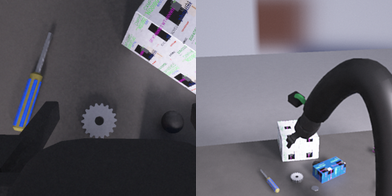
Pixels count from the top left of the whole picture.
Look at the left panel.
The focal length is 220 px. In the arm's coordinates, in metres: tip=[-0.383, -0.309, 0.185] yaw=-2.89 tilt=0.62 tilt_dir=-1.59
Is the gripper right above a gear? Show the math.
Gear: pixel (106, 121)
Spot straight below the gripper: (103, 122)
Offset right in the picture: about 0.003 m
Offset up in the picture: about 0.002 m
Picture right, in the arm's axes = (cos(yaw), sin(yaw)) = (cos(-2.89), sin(-2.89)) = (-0.969, -0.249)
Picture up, in the arm's axes = (-sin(yaw), cos(yaw)) = (0.249, -0.969)
Move = offset right * picture right + offset up * picture up = 0.003 * (-0.969, -0.249) + 0.002 * (0.249, -0.969) = (-0.002, -0.003) m
Target = tip + move = (-0.383, -0.309) + (-0.002, -0.003) = (-0.385, -0.312) m
Distance to move = sqrt((-0.002)^2 + (-0.003)^2) = 0.004 m
Lined up (within 0.02 m)? 0.004 < 0.02, so yes
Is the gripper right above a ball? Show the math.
Ball: pixel (172, 122)
Spot straight below the gripper: (103, 122)
Offset right in the picture: about 0.083 m
Offset up in the picture: about 0.002 m
Picture right, in the arm's axes = (cos(yaw), sin(yaw)) = (cos(-2.89), sin(-2.89)) = (-0.969, -0.249)
Picture up, in the arm's axes = (-sin(yaw), cos(yaw)) = (0.249, -0.969)
Move = offset right * picture right + offset up * picture up = 0.083 * (-0.969, -0.249) + 0.002 * (0.249, -0.969) = (-0.080, -0.023) m
Target = tip + move = (-0.383, -0.309) + (-0.080, -0.023) = (-0.463, -0.332) m
Distance to move = sqrt((-0.080)^2 + (-0.023)^2) = 0.083 m
Lined up (within 0.02 m)? 0.083 >= 0.02, so no
